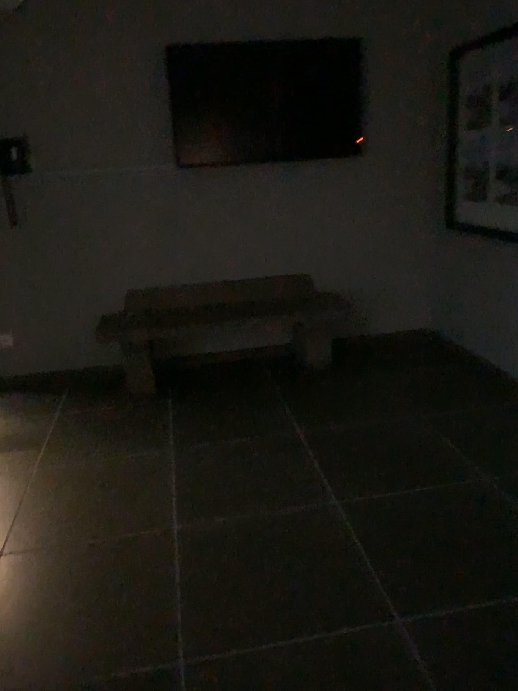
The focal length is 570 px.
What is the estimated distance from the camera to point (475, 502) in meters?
2.37

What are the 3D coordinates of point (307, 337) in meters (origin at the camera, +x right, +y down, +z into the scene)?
(0.34, 0.00, 3.93)

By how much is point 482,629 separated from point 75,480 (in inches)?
73.8

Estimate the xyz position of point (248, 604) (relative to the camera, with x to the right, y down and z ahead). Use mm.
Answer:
(-32, 890, 1911)

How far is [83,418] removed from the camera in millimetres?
3449

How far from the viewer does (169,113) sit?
372 cm

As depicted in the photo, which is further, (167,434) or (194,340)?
(194,340)

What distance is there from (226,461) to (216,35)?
2.66 m

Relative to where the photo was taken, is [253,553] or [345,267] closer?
[253,553]

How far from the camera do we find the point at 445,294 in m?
4.23

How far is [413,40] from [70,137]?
7.77 feet

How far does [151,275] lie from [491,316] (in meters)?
2.28

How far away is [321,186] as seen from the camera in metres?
4.05

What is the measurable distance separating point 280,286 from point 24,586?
8.24 ft

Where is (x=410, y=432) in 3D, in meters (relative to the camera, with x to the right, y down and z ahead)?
(0.80, 0.49, 3.00)

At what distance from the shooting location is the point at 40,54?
3547 millimetres

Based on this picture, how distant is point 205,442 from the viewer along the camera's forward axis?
3047 mm

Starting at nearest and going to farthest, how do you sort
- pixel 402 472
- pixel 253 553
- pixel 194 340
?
pixel 253 553, pixel 402 472, pixel 194 340

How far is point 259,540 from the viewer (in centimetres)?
224

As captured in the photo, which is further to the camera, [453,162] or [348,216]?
[348,216]

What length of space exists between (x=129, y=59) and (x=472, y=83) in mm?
2143

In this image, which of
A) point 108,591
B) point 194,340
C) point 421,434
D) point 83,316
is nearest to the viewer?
point 108,591

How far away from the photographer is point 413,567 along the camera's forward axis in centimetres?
203
